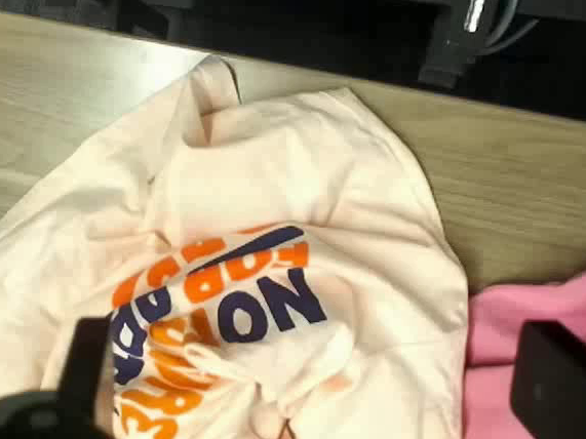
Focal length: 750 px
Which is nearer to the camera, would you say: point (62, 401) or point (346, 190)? Point (62, 401)
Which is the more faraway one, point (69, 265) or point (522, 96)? Point (522, 96)
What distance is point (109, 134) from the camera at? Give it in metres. 0.492 m
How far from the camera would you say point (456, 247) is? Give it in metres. 0.486 m
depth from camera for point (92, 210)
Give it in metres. 0.479 m
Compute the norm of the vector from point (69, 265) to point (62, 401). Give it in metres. 0.389 m
